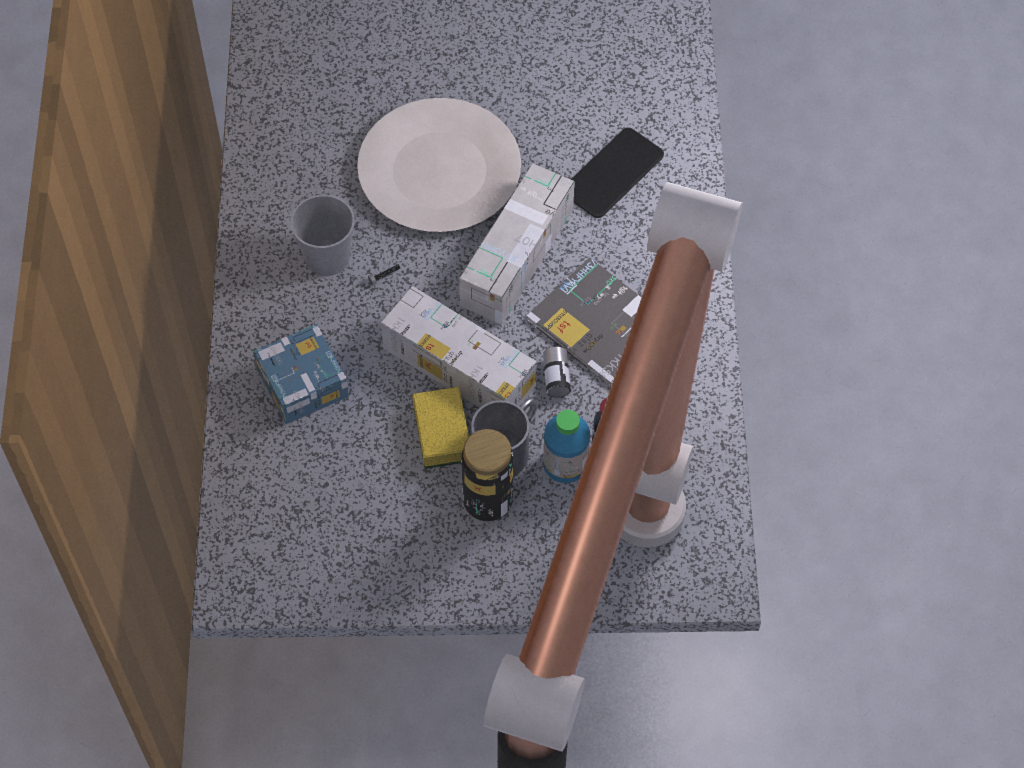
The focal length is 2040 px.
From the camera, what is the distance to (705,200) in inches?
84.32

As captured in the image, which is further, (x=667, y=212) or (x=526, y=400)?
(x=526, y=400)

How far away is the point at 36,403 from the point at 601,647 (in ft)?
4.434

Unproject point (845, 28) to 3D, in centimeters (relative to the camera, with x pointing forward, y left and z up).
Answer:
(394.2, -64.5, 68.7)

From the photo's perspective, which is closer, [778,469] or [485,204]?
[485,204]

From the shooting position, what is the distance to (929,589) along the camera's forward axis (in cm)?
336.5

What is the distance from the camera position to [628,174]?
2.933 meters

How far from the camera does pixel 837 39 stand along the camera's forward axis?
3929mm

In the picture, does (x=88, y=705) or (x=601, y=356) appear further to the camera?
(x=88, y=705)

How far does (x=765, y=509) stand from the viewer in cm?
343.6

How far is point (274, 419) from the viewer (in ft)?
9.001

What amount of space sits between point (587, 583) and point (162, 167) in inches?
51.37

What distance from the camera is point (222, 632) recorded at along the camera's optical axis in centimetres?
260.2

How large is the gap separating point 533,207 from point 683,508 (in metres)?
0.485

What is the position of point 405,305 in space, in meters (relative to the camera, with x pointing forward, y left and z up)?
(2.750, 0.144, 0.106)

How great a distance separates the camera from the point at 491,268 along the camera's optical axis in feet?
9.109

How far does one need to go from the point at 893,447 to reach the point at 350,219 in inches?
45.77
